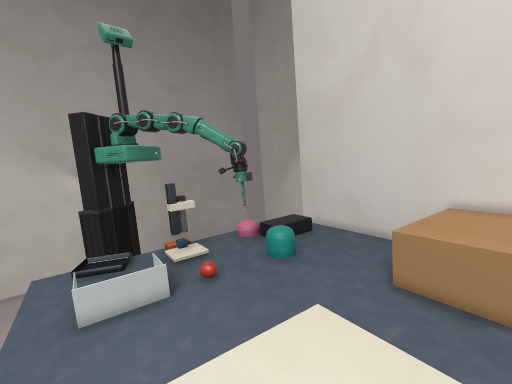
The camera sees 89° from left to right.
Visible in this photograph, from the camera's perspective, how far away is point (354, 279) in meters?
0.69

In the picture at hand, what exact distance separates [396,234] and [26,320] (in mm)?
901

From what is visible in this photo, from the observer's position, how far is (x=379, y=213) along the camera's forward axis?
99.6cm

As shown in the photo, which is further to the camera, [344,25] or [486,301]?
[344,25]

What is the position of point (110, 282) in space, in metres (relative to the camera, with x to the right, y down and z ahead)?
(-0.333, 0.207, 0.600)

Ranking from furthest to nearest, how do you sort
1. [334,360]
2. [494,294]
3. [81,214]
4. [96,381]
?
[81,214]
[494,294]
[96,381]
[334,360]

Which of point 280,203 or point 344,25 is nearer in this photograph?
point 344,25

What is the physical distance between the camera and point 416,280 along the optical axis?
0.60m

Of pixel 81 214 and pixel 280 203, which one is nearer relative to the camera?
pixel 81 214

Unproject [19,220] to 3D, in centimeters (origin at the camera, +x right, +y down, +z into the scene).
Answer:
(-219.8, 26.5, 243.5)

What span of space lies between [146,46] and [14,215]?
7.110 feet

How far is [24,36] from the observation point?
2.38 metres

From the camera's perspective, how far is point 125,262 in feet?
2.92

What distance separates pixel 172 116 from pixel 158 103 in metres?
2.14

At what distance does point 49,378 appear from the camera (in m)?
0.44

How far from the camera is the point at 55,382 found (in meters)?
0.43

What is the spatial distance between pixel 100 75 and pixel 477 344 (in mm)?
3358

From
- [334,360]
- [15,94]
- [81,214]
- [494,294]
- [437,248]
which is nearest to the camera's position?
[334,360]

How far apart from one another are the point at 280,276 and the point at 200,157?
2832mm

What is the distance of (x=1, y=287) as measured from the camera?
7.856ft

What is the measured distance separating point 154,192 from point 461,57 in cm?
297.3

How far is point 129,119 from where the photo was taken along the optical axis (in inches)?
49.68

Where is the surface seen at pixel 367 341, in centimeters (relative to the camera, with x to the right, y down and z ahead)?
(18.0, 24.2, 42.4)
